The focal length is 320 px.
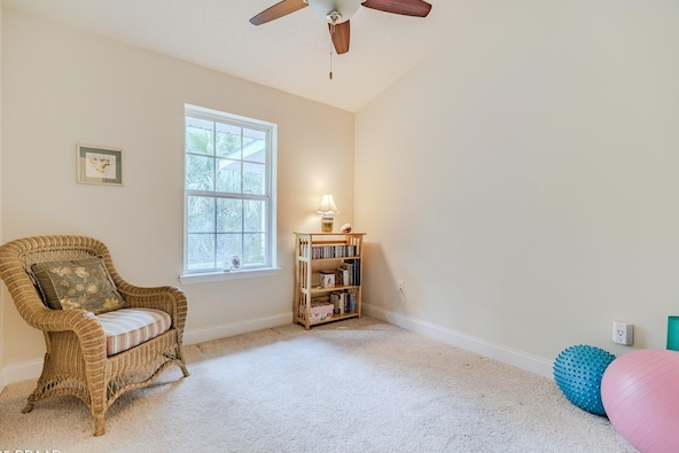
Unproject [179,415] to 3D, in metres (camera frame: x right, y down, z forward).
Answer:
(-0.87, 1.03, 1.73)

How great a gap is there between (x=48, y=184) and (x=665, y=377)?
362 centimetres

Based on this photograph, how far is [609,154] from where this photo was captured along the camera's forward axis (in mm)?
2053

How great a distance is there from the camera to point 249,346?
273 cm

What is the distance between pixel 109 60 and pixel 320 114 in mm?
1950

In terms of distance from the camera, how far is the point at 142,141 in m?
2.56

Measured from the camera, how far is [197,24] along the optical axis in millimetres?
2401

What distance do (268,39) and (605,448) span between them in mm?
3351

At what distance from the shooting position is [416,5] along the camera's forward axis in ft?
6.39

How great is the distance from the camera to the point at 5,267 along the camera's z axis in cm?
170

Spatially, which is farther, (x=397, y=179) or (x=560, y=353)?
(x=397, y=179)

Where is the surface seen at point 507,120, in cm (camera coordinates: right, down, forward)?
(130, -82, 255)

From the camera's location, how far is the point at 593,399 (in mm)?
1772

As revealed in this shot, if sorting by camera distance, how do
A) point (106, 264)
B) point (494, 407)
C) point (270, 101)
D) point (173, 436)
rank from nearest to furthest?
point (173, 436) < point (494, 407) < point (106, 264) < point (270, 101)

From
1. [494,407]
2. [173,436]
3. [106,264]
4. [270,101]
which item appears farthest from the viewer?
[270,101]

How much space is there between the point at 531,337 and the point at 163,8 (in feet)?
11.5

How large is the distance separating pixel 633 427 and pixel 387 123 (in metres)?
3.03

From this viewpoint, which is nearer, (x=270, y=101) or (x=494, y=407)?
(x=494, y=407)

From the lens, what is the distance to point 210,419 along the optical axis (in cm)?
171

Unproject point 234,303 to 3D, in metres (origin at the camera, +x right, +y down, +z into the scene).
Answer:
(-1.00, 0.73, 3.04)

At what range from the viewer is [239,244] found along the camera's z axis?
3174 millimetres

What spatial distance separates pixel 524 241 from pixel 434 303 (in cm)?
100

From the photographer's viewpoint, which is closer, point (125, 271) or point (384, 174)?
point (125, 271)
